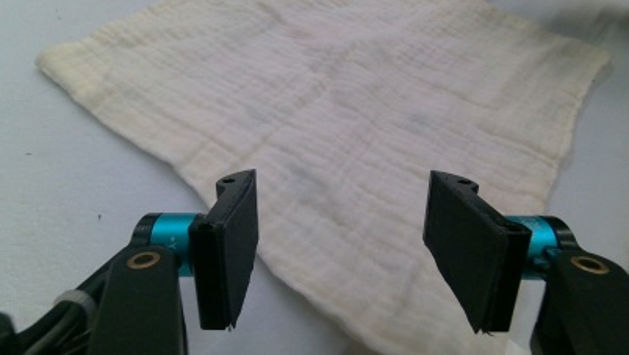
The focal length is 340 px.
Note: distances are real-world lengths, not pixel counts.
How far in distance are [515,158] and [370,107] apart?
0.086m

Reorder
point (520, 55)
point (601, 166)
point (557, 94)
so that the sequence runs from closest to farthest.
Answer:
point (601, 166), point (557, 94), point (520, 55)

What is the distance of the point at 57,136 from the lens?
0.573 feet

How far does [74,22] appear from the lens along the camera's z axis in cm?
24.3

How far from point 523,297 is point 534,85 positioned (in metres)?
0.162

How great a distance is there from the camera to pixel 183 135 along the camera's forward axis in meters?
0.181

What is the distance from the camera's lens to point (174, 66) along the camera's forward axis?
0.218 metres

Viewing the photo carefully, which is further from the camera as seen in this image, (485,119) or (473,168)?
(485,119)

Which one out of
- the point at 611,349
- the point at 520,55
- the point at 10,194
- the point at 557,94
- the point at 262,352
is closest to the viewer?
the point at 611,349

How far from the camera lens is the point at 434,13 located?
11.26 inches

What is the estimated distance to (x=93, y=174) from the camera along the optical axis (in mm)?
162

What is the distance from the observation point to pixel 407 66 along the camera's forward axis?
235 mm

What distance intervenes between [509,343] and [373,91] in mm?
151

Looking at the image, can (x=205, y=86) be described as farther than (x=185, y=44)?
No

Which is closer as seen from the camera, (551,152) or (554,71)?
(551,152)

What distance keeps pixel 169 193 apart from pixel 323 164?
2.98 inches

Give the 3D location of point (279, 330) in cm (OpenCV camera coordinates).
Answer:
(-1.3, 5.7, 12.5)

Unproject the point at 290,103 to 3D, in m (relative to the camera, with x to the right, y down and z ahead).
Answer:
(-0.014, -0.044, 0.203)

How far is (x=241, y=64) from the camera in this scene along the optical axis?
0.733 feet

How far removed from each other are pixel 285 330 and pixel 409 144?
0.384ft

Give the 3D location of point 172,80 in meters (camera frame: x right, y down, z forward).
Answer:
(-0.088, -0.060, 0.209)

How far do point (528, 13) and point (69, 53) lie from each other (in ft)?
1.189

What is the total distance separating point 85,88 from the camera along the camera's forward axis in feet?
0.654
